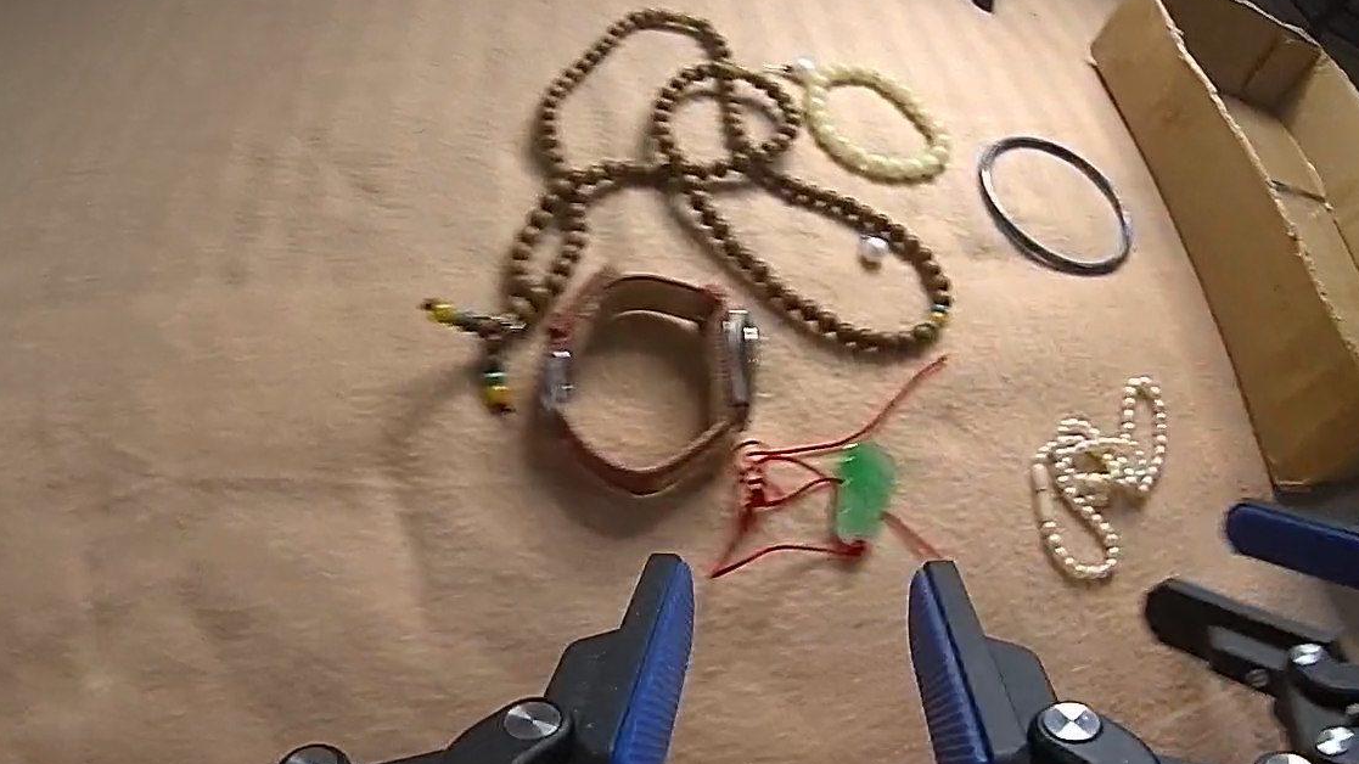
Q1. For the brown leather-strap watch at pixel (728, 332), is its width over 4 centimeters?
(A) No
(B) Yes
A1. (B)

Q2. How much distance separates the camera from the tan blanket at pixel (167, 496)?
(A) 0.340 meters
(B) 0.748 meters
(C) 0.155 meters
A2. (C)

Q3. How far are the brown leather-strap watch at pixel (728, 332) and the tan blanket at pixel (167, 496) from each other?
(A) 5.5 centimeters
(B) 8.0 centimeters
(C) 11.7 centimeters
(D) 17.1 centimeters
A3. (D)

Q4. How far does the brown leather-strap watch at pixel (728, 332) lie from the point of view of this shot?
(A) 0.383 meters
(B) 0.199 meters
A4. (B)

